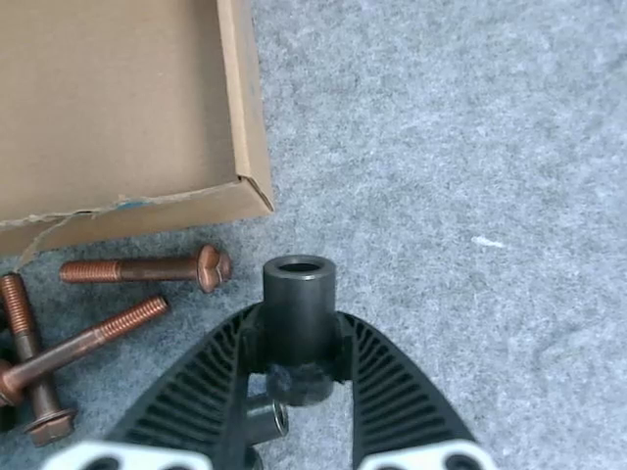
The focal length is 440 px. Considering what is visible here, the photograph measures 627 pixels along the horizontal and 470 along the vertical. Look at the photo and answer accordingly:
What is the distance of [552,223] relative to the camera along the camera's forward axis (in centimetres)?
19.3

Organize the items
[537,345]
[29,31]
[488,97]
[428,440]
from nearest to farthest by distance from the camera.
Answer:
[428,440] → [537,345] → [488,97] → [29,31]

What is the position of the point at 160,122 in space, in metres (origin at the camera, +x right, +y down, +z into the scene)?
(-0.078, -0.054, 0.211)

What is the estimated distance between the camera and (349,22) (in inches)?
8.51

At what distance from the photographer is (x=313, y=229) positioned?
0.199m

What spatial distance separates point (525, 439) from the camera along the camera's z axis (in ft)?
0.583

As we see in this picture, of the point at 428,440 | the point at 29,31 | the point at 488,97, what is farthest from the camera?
the point at 29,31

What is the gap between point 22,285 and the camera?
7.86 inches

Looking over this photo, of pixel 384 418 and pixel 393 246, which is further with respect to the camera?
pixel 393 246

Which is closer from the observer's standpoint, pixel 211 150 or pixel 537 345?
pixel 537 345

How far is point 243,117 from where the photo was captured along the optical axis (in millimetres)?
152

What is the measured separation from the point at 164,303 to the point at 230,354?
0.326ft

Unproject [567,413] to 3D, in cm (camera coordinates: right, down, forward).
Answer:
(9.8, 7.2, 17.8)

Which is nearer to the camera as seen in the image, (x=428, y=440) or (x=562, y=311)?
(x=428, y=440)

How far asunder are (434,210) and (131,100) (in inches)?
6.03

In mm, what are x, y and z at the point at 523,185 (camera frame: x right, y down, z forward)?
(88, -22, 196)

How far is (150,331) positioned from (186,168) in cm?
7.5

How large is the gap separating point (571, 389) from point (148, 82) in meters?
0.234

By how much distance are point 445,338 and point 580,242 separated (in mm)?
72

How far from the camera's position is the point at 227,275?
19.1 centimetres

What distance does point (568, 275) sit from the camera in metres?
0.188

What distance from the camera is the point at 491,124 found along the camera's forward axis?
202 millimetres

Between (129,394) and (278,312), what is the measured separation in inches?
4.56
